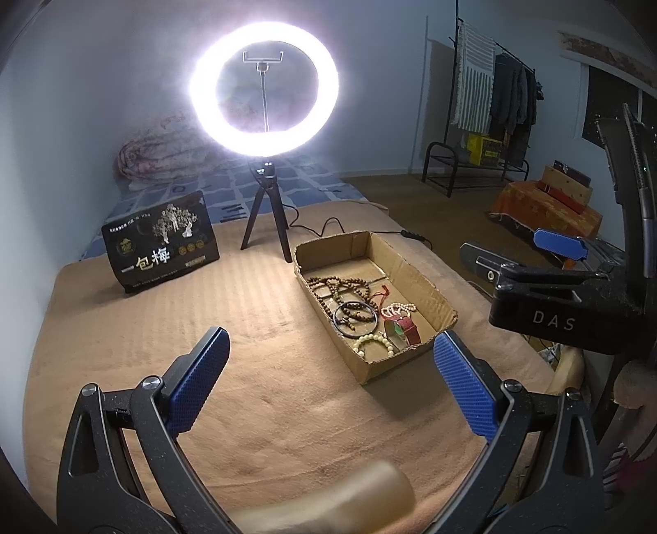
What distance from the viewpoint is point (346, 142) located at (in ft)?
6.051

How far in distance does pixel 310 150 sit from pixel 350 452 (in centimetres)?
186.4

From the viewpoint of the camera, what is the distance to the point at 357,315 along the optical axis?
398 mm

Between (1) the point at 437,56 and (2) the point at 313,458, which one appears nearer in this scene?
(2) the point at 313,458

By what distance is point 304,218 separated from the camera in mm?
679

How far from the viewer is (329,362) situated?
33.5cm

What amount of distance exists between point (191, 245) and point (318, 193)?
0.506 m

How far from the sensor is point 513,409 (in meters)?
0.051

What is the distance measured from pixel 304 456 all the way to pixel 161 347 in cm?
27.6

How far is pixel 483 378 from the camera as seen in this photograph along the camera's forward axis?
71 mm

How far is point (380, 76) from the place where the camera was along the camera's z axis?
1568 millimetres

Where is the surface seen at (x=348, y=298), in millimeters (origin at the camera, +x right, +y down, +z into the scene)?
(35, 70, 435)

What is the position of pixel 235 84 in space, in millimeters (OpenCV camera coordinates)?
(-165, -306, 346)

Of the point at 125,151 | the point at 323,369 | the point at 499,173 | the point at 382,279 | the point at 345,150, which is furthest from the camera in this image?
the point at 499,173

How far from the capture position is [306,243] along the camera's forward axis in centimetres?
46.0

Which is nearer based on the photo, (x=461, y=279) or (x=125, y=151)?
(x=461, y=279)

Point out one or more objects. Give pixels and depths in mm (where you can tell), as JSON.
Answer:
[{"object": "pearl strand", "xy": [396, 308]}, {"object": "black snack bag", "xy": [160, 242], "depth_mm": 424}, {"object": "cream bead bracelet", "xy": [373, 343]}, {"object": "red-strap watch", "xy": [406, 328], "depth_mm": 312}, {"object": "dark bangle", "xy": [357, 318]}, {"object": "shallow cardboard box", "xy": [414, 283], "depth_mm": 417}]

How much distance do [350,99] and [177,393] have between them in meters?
2.007
